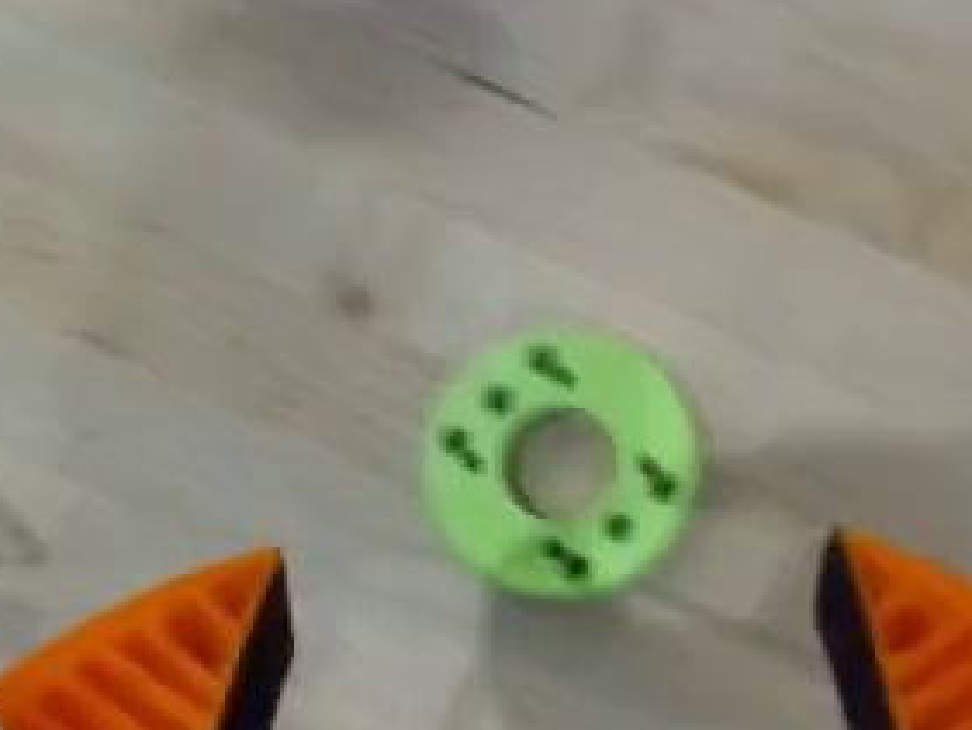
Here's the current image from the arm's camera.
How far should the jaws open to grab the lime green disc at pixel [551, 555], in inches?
Somewhere near 3.5 in.
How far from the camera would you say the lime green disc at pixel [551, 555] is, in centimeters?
Maybe 40.9 cm.
